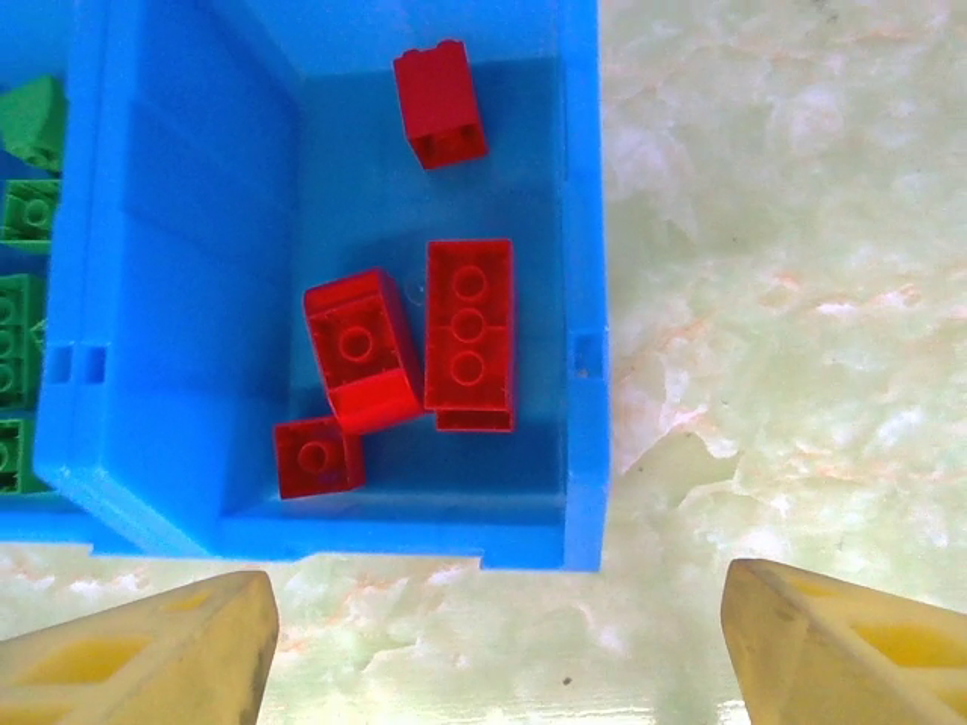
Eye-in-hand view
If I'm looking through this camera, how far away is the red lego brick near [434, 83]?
About 0.248 m.
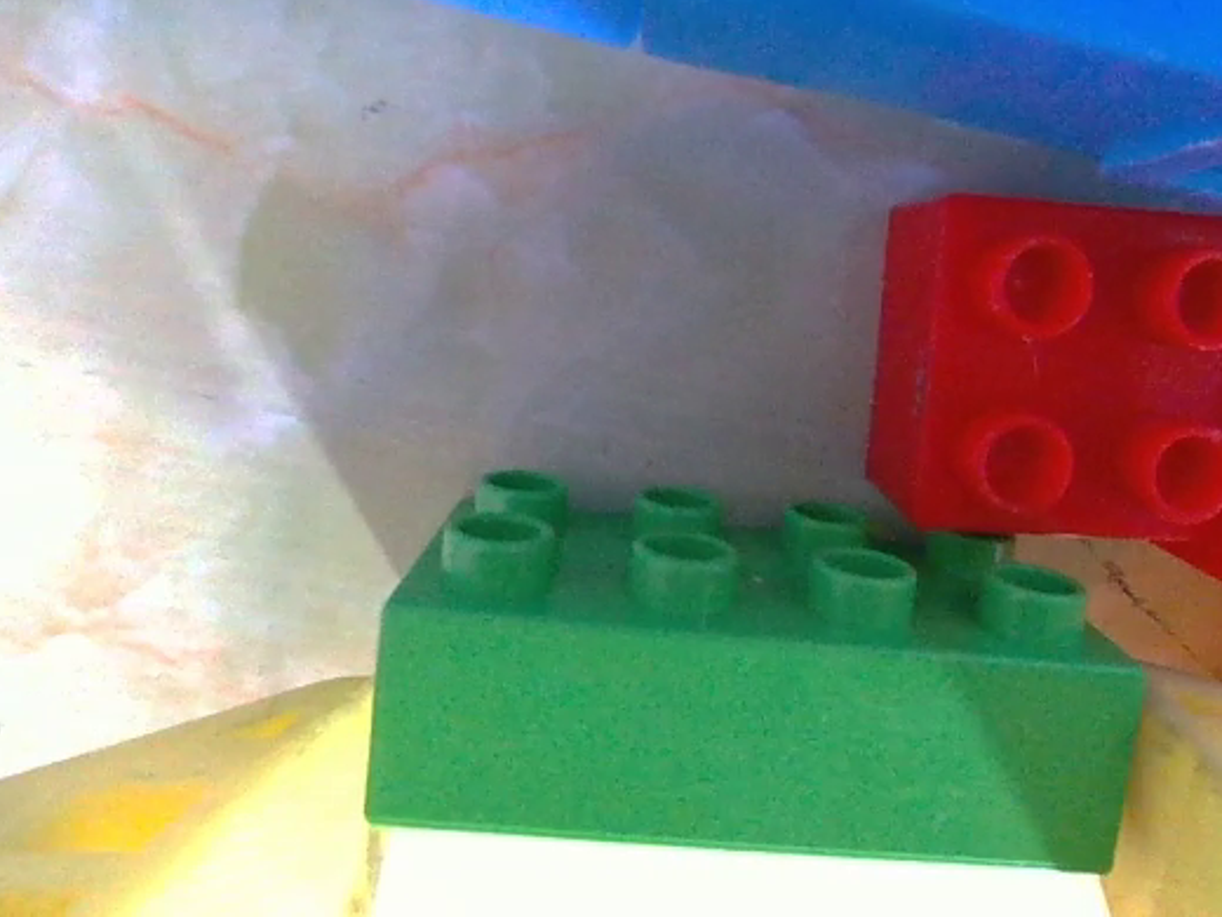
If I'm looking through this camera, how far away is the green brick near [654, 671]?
About 0.073 m.
